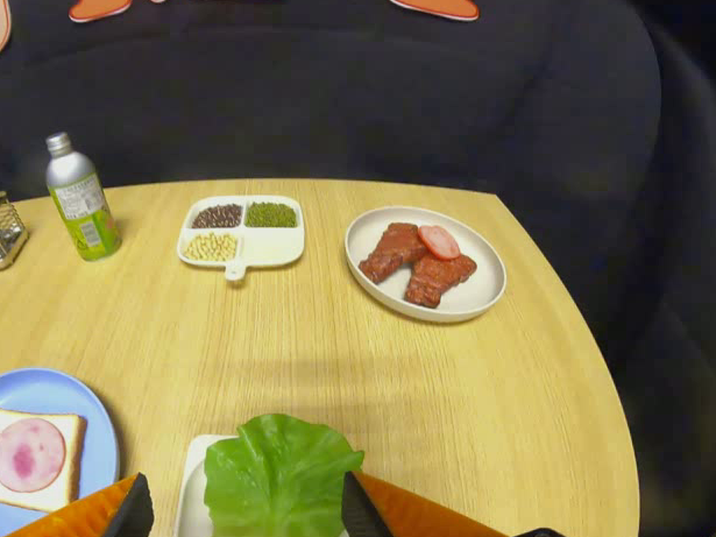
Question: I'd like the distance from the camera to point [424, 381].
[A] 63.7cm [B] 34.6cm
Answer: B

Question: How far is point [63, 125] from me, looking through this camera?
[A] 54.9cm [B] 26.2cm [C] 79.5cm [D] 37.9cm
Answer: A

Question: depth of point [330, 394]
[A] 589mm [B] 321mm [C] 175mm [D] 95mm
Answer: B

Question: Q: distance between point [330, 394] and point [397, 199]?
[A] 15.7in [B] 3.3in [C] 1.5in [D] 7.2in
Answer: A

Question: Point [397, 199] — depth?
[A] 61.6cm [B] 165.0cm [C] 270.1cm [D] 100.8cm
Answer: A

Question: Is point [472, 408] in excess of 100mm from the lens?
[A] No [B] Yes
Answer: B

